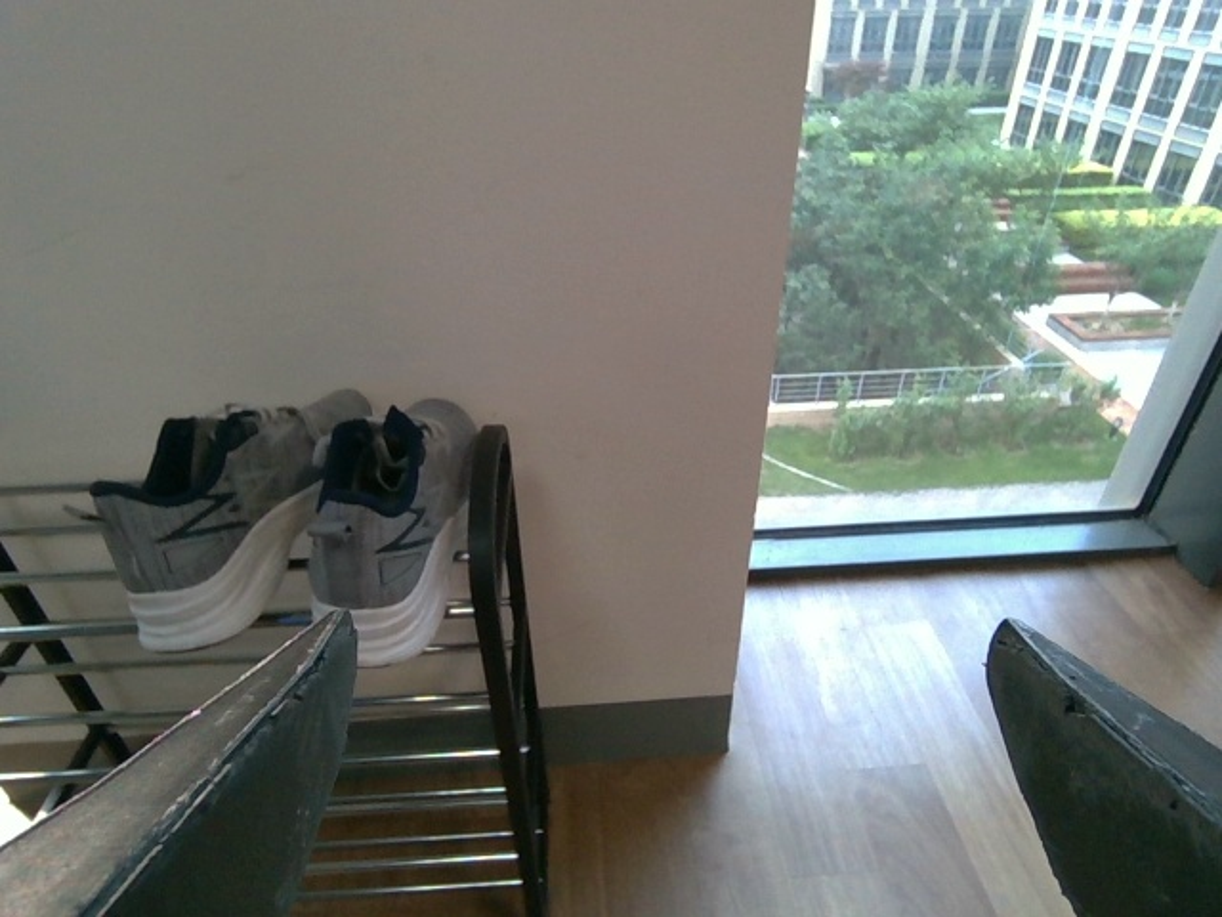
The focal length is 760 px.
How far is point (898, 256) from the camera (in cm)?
102.1
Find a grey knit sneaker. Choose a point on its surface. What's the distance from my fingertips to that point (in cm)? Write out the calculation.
Where the fingertips would meet: pixel (671, 638), depth: about 10.0 cm
Grey knit sneaker: pixel (201, 535), depth: about 46.9 cm
Forward = object depth - fingertip depth = 46.9 - 10.0 = 36.9 cm
Right of the fingertips: about -26.2 cm
Down from the fingertips: about 2.0 cm
Distance = sqrt(forward^2 + right^2 + down^2) = sqrt(36.9^2 + (-26.2)^2 + 2.0^2) = 45.3 cm
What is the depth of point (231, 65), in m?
0.510
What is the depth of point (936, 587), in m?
1.277
